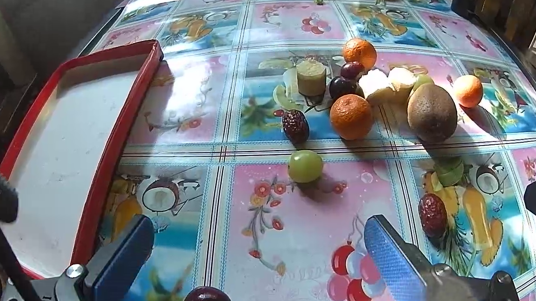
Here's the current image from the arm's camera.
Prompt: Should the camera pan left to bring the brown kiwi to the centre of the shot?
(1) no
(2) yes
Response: (1) no

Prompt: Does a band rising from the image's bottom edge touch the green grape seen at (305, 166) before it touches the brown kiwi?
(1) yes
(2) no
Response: (1) yes

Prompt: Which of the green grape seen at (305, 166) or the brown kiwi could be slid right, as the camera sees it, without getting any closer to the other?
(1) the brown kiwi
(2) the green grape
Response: (1) the brown kiwi

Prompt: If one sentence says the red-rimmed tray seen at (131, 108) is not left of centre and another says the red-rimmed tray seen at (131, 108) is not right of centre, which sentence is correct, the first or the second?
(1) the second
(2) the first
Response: (1) the second

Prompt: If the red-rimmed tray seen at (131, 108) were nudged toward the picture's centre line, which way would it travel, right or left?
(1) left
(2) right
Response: (2) right

